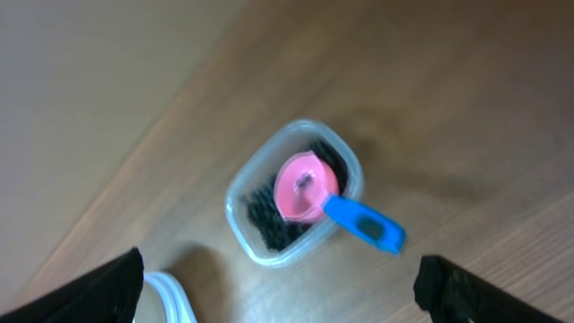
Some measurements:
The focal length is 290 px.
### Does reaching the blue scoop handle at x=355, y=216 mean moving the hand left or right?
right

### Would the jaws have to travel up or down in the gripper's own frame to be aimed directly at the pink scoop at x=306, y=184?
down

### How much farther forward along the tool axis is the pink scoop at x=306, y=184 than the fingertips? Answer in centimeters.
approx. 23.7cm

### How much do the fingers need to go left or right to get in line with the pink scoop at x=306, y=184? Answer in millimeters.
right 25mm

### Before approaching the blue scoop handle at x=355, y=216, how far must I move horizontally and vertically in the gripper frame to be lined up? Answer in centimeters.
right 6.2cm; down 8.0cm

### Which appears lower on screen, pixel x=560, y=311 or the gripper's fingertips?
pixel x=560, y=311

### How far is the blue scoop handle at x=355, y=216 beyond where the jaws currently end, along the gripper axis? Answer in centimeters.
approx. 14.2cm

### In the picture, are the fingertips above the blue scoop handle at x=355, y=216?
no

